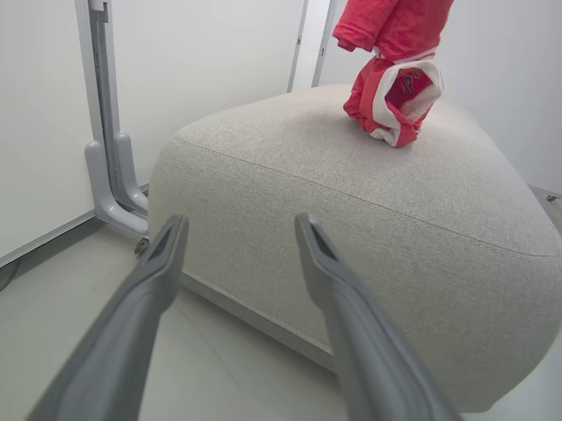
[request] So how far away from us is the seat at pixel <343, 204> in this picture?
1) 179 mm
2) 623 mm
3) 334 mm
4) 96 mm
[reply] 3
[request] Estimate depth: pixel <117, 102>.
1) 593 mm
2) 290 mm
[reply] 1
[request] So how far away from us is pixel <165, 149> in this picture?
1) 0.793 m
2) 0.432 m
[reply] 2
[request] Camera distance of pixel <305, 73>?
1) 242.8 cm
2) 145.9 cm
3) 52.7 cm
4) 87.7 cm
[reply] 2
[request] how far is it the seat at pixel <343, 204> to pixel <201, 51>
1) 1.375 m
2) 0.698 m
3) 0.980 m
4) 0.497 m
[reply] 2
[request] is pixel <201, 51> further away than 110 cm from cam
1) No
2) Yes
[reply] 1
